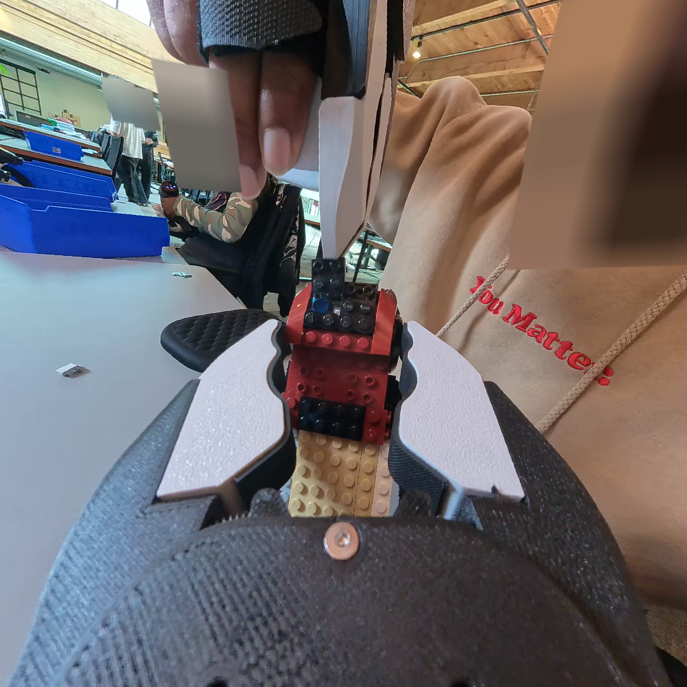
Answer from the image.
How far away does the black chair armrest seen at (212, 334) sit from the point where this was shot? Answer: Estimated at 37 centimetres.
Could you check if the point at (375, 453) is closer to the camera than 30 centimetres? Answer: Yes
What's the depth to the small black plate seen at (327, 275)? Answer: About 13 centimetres from the camera.
What distance is the tan plate seen at (334, 479) from the camera at? Answer: Close to 13 centimetres.
The point at (375, 453) to the black chair armrest seen at (212, 334), how far? Answer: I get 31 centimetres.
